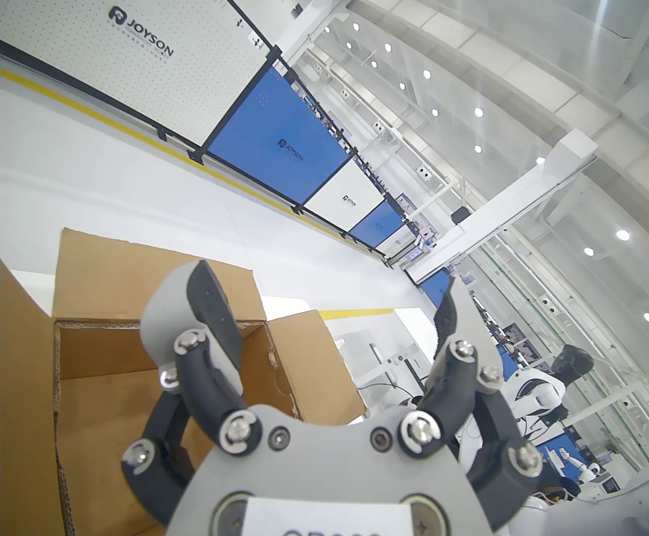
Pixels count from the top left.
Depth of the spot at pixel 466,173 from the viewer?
About 7.69 m
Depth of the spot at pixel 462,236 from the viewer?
About 6.99 m
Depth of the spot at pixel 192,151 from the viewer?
About 2.20 m
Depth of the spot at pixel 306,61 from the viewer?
About 6.96 m
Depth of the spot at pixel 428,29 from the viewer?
About 6.43 m
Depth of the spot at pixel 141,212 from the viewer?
About 1.37 m
